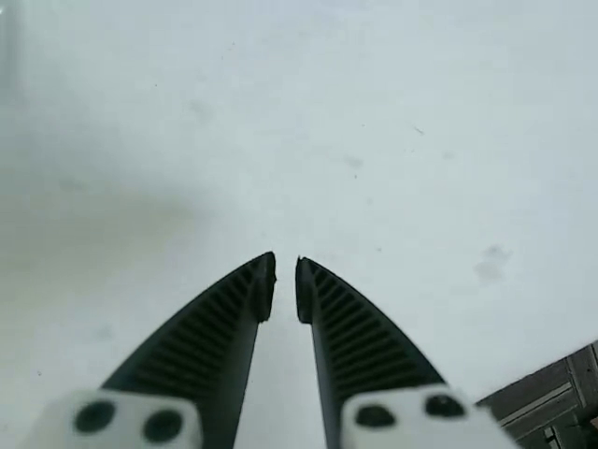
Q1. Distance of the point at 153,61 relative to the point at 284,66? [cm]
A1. Around 5.1 centimetres, point to point.

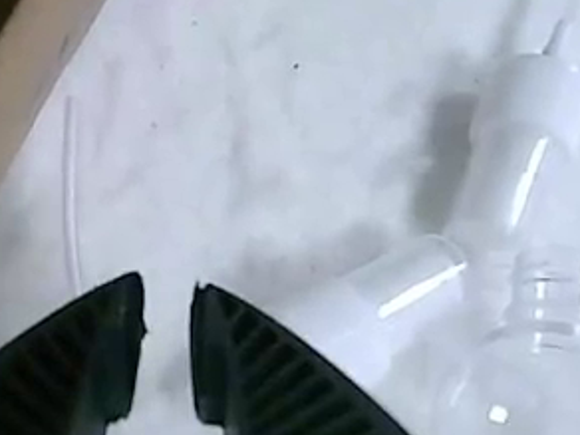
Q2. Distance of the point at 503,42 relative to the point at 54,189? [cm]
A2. Around 12.4 centimetres, point to point.

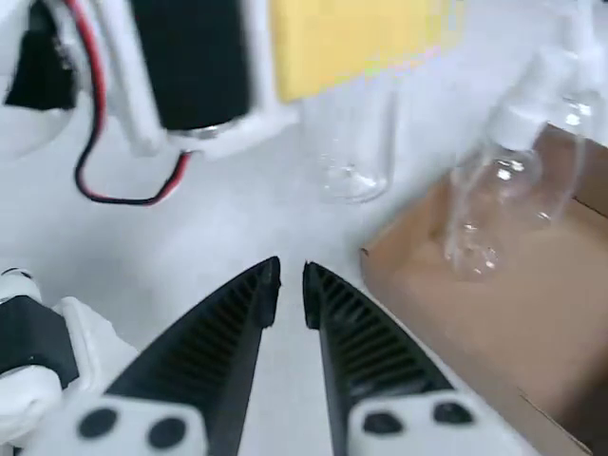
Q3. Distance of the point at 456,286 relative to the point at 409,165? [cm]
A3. Around 11.3 centimetres, point to point.

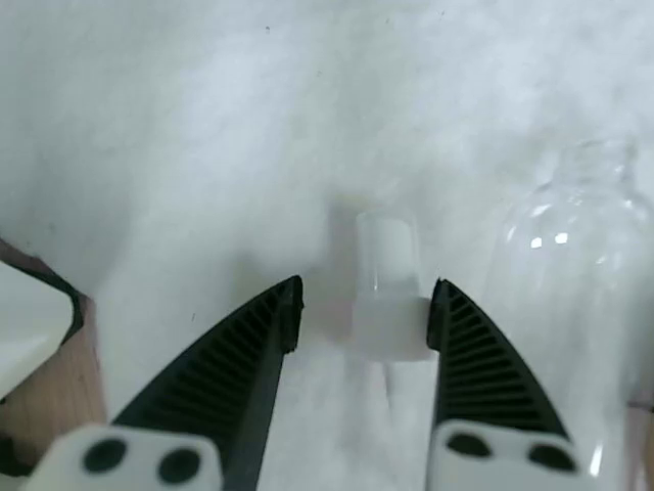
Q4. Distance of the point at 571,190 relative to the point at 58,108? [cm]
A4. Around 17.1 centimetres, point to point.

